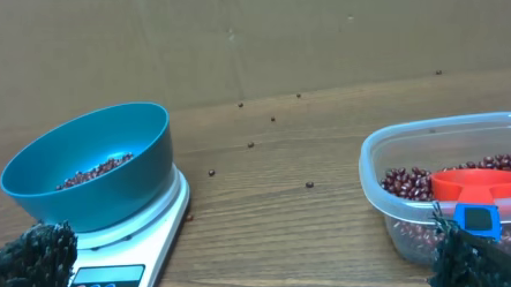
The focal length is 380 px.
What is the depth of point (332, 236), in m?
0.333
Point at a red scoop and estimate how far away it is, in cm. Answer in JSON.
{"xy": [494, 187], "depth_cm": 25.6}
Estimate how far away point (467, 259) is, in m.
0.083
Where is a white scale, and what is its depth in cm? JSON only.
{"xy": [121, 250], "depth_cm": 34.1}
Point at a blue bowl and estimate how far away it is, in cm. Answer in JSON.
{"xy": [125, 128], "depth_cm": 45.4}
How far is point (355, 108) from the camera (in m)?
0.539
